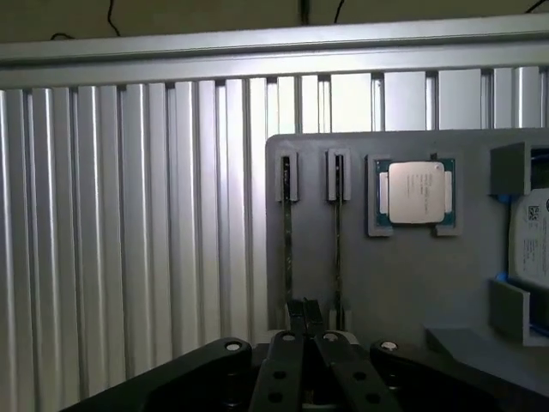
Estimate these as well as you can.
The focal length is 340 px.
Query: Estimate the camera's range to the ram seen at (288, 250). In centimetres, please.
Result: 24.6
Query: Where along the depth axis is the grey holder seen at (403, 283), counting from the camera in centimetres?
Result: 24.6
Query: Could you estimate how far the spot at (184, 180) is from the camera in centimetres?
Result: 26.6
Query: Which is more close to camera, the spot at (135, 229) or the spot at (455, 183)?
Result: spot at (455, 183)
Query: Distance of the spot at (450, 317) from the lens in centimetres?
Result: 24.4
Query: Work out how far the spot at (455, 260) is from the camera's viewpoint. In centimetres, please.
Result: 24.2
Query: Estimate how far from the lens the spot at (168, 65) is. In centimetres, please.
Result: 26.5
